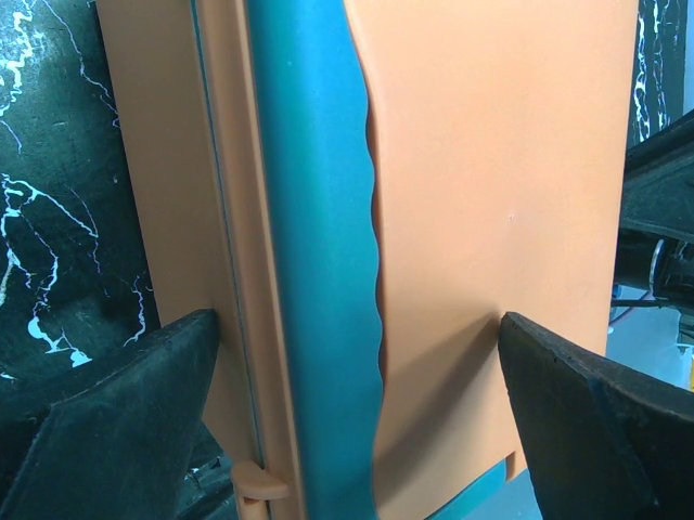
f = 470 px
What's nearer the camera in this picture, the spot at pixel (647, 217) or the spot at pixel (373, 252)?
the spot at pixel (373, 252)
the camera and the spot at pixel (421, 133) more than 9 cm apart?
yes
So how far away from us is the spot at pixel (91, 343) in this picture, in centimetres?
roughly 22 cm
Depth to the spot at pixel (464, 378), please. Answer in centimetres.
roughly 14 cm
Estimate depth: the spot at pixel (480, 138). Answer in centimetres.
roughly 13 cm
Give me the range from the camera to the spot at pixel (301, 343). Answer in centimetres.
roughly 11 cm
